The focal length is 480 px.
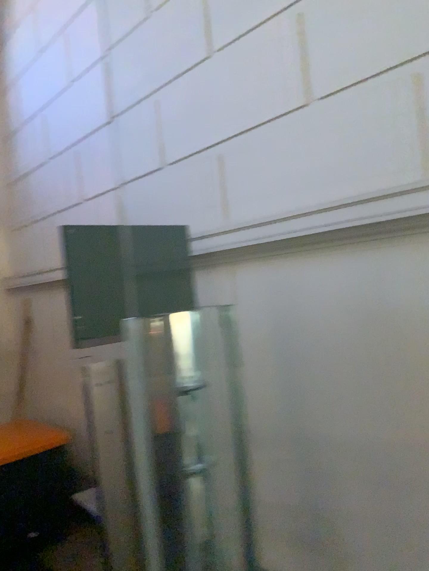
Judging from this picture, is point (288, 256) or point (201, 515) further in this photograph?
point (201, 515)

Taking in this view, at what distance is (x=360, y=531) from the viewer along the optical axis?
174cm

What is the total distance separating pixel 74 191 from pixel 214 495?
204 cm

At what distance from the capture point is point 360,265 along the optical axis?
1.69 m

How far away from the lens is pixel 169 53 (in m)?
2.41

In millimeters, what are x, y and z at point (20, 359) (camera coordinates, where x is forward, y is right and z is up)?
(3799, -1542, -638)

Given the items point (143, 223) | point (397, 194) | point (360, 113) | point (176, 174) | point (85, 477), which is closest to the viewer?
point (397, 194)

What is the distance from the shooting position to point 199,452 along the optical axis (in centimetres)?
220

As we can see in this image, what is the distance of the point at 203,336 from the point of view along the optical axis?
2.16 meters

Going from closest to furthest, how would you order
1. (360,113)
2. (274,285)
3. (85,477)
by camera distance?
(360,113)
(274,285)
(85,477)

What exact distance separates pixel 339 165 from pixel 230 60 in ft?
2.55

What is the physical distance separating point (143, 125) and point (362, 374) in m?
1.72

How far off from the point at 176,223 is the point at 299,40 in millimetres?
948

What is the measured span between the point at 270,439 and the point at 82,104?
233 cm

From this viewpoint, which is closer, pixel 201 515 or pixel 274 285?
pixel 274 285

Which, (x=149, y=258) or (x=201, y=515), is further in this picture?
(x=201, y=515)

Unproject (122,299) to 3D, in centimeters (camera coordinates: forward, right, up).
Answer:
(165, -31, -7)

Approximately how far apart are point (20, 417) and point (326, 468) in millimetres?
2738

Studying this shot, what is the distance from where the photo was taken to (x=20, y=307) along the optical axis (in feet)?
12.4

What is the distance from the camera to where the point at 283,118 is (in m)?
1.92

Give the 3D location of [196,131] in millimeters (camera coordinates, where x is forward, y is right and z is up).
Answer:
(2254, -80, 700)

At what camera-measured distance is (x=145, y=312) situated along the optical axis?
202 centimetres

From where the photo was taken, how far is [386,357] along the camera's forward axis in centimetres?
164
